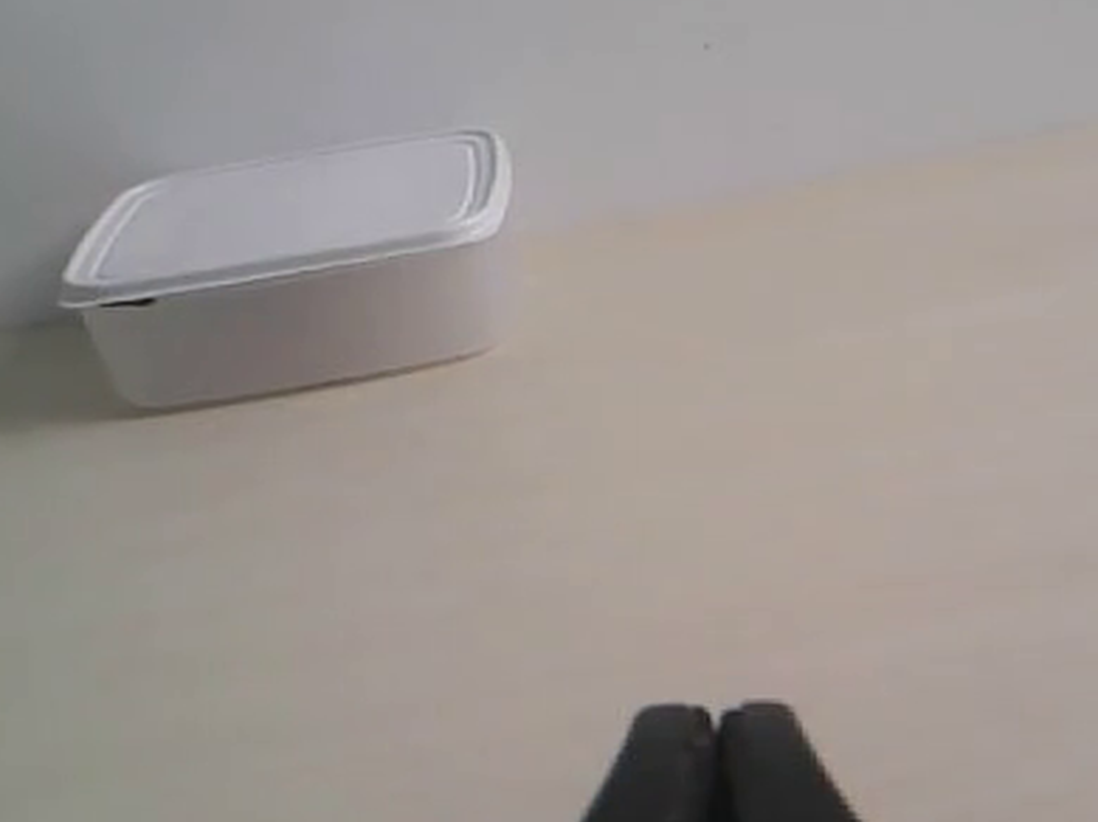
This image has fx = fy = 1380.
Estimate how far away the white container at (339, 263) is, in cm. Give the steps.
Real span: about 18.1 cm
Edges: (70, 309), (497, 238)
Span in the image = sqrt((497 - 70)^2 + (309 - 238)^2) = 433 px
Distance = focal length * real span / span in the image = 1380 * 18.1 / 433 = 57.7 cm
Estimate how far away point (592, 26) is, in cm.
67.1
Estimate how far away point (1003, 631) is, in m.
0.418
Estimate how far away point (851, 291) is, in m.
0.622
